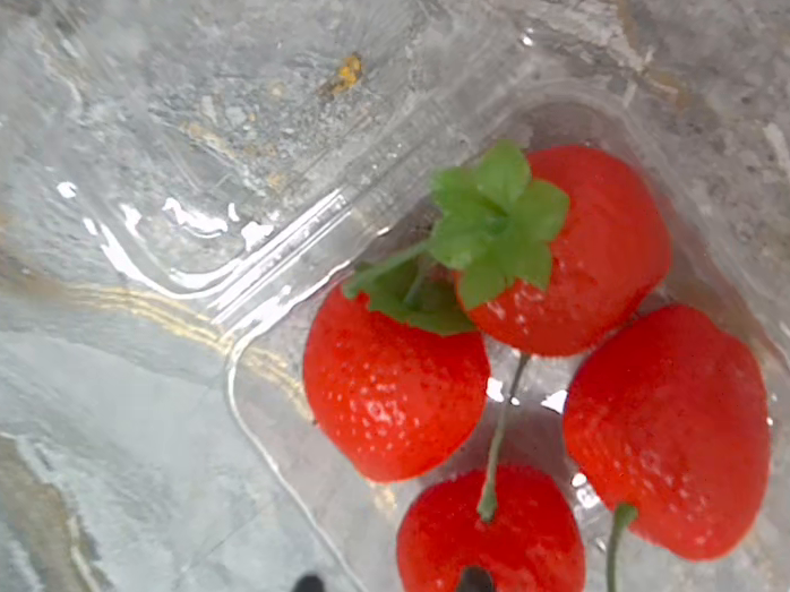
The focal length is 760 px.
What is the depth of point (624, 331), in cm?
15.4
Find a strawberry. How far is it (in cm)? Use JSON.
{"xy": [529, 549], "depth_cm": 15.2}
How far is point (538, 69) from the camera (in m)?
0.167
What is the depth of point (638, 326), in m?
0.154
